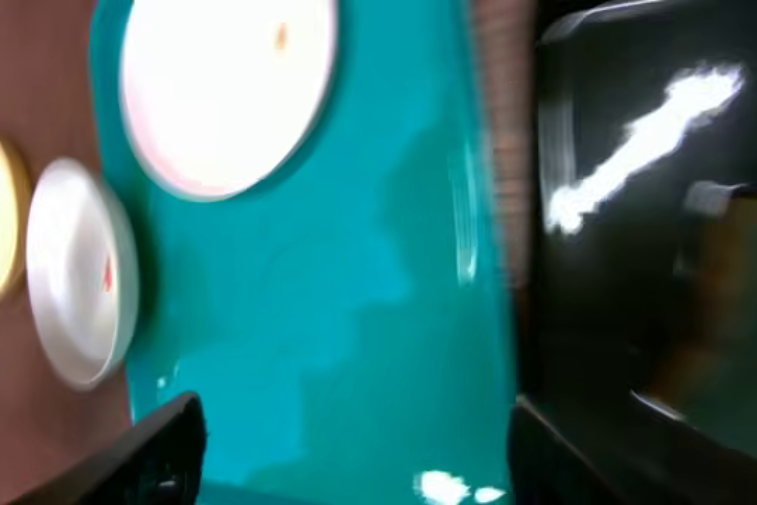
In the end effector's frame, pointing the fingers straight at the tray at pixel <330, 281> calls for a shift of 2 centimetres to the left and 7 centimetres down.
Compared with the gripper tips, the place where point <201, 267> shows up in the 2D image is higher.
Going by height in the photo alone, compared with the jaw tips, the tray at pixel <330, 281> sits higher.
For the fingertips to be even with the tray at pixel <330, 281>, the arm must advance 18 centimetres.
